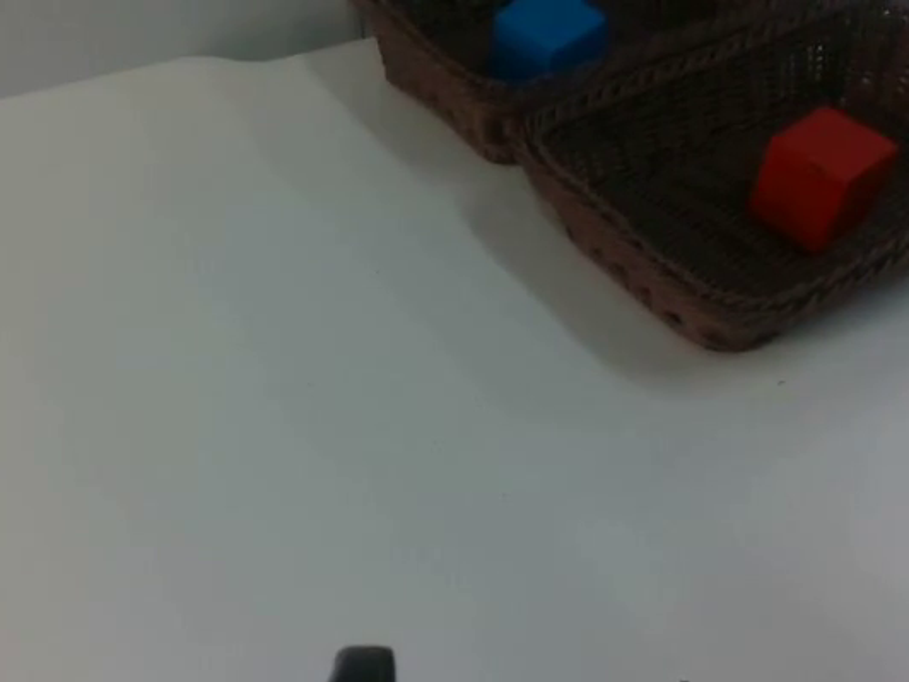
Grasp planning: width of the red cube at <821, 170> in m? 0.063 meters.
Please determine how far apart the red cube at <821, 170> and the blue cube at <551, 35> are. (Unit: m) 0.182 meters.
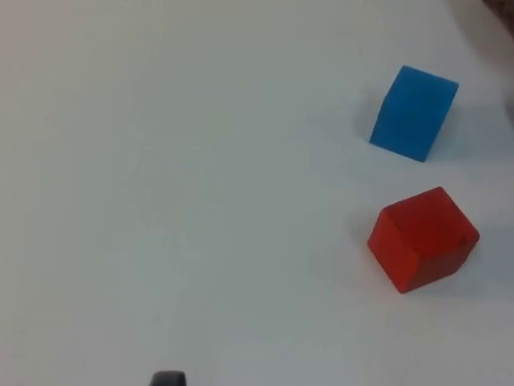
Grasp planning: width of the blue cube at <414, 111> in m? 0.050 meters.
Please determine how far apart the red cube at <422, 239> and the blue cube at <414, 111> are. (Unit: m) 0.126 meters.
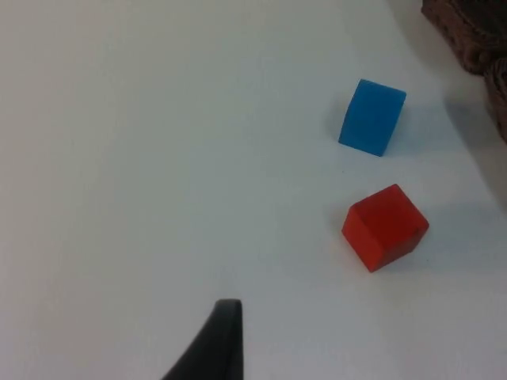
Please determine how far apart the red cube at <385, 226> and the blue cube at <372, 117> are. (Unit: m) 0.123 meters.
